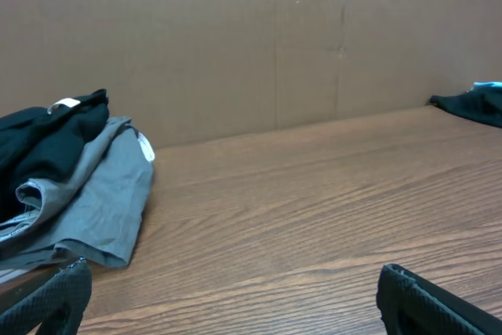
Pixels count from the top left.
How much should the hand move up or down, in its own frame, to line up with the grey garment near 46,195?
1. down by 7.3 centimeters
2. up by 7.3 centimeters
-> 1
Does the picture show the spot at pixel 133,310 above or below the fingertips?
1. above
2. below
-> 2
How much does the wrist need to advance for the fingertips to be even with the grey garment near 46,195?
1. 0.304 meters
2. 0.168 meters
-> 2
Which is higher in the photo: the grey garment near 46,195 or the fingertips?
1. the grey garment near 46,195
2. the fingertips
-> 1
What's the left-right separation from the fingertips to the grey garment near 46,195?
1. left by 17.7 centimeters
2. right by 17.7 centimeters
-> 1
